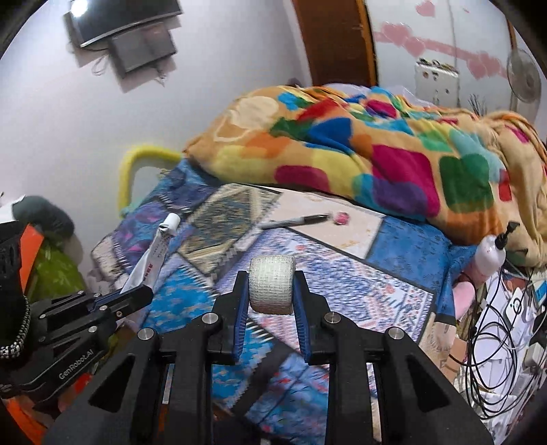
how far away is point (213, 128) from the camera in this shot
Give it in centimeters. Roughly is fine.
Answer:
71 centimeters
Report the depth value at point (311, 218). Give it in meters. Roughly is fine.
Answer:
0.39 meters
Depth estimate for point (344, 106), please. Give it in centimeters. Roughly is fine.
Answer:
68 centimeters
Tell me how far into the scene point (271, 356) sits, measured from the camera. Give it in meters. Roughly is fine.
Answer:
0.25 meters
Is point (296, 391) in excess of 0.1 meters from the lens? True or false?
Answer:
True
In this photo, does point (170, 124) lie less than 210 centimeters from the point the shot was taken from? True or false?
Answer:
True
